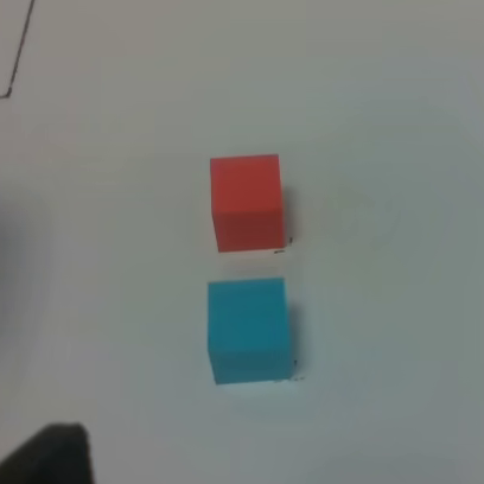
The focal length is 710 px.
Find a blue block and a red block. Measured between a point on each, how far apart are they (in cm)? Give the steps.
Blue block: pixel (249, 325), depth ≈ 35.9 cm
Red block: pixel (247, 191), depth ≈ 40.6 cm
Difference in the image plane ≈ 7.3 cm
Depth difference = 40.6 - 35.9 = 4.7 cm
Total distance = √(difference in the image plane² + depth difference²) = √(7.3² + 4.7²) = 8.7 cm
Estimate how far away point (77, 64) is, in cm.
52.5
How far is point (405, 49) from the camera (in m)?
0.54
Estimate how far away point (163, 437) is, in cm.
36.8
